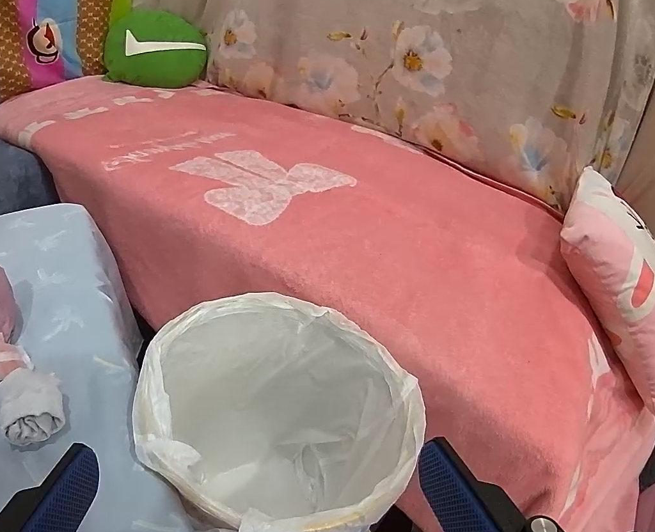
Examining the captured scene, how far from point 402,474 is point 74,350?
31.1 centimetres

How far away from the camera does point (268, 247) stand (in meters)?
0.455

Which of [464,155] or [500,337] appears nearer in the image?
[500,337]

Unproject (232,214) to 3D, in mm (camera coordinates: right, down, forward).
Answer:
(-118, -67, 492)

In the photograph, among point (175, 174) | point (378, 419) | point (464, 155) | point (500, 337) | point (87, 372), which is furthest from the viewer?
point (464, 155)

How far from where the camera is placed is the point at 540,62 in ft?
2.320

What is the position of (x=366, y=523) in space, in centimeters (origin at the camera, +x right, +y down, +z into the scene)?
(3.5, 18.2, 24.2)

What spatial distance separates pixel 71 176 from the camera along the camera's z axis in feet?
1.986

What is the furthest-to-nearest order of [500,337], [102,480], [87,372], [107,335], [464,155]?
[464,155] > [500,337] > [107,335] > [87,372] > [102,480]

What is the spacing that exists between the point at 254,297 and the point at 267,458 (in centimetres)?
25.4

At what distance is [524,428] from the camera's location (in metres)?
0.336

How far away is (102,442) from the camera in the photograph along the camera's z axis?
244mm

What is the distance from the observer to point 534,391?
1.213 feet

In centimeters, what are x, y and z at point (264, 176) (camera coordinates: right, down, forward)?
(-9.5, -14.2, 61.1)

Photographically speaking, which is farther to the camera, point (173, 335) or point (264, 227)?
point (264, 227)

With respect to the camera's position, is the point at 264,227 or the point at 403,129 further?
the point at 403,129

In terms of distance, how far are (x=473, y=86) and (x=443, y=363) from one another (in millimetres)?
722

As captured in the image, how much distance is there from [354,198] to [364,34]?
0.561 m

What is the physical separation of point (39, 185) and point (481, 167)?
1024 mm

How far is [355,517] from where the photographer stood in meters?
0.240

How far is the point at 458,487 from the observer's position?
85 mm

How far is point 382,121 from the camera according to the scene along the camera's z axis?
1.005 m

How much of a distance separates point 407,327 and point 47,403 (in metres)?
0.336
